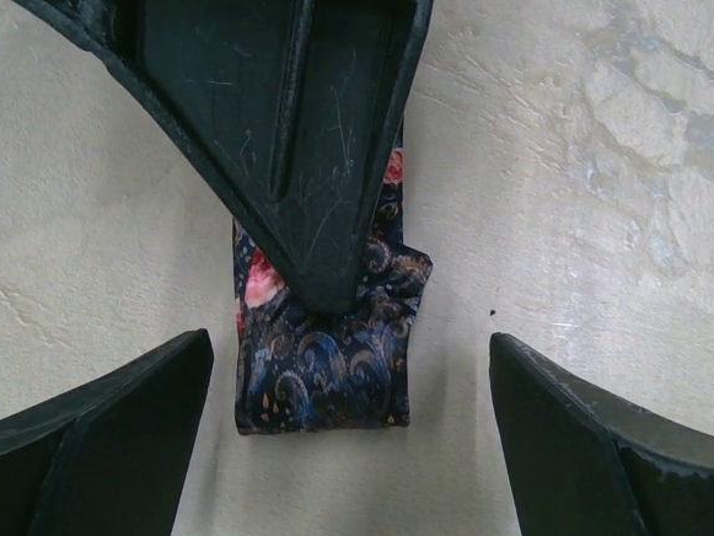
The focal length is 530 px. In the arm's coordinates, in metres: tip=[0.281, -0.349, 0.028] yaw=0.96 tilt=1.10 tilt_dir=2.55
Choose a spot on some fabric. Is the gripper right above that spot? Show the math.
Fabric: pixel (322, 365)
Spot straight below the gripper: (347, 345)
Error right in the image ~ -0.005 m
Error up in the image ~ -0.006 m
Image right, in the arm's axes = (cos(yaw), sin(yaw)) = (cos(0.96), sin(0.96)) = (0.574, 0.819)
Image up, in the arm's axes = (-sin(yaw), cos(yaw)) = (-0.819, 0.574)
Move = error right * image right + error up * image up = -0.005 * (0.574, 0.819) + (-0.006) * (-0.819, 0.574) = (0.002, -0.008) m
Goal = tip + move = (0.281, -0.349) + (0.002, -0.008) = (0.283, -0.357) m
Length of the move = sqrt(0.002**2 + (-0.008)**2) = 0.008 m
Lined up (within 0.02 m)? 0.008 < 0.02, so yes
